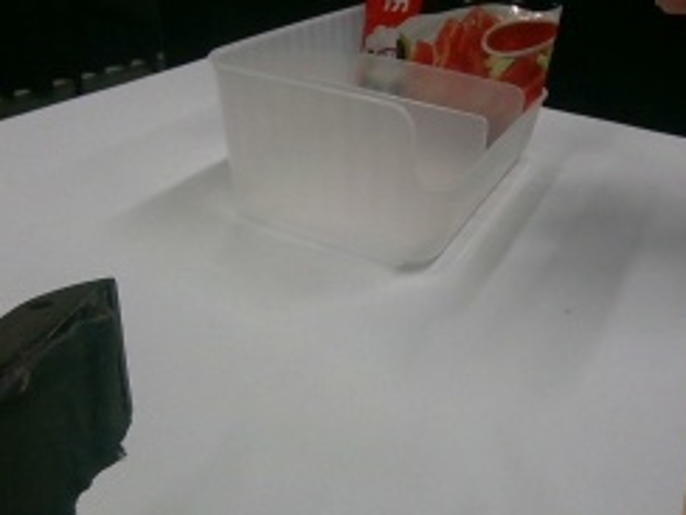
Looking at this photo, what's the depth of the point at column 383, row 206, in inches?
Approximately 12 inches.
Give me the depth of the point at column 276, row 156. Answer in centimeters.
Approximately 33 centimeters.
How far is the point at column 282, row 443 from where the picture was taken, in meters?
Approximately 0.23 meters.
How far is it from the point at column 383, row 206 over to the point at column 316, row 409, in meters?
Approximately 0.11 meters.
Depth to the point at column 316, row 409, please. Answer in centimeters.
Approximately 24 centimeters.
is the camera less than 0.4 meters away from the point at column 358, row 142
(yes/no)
Yes.
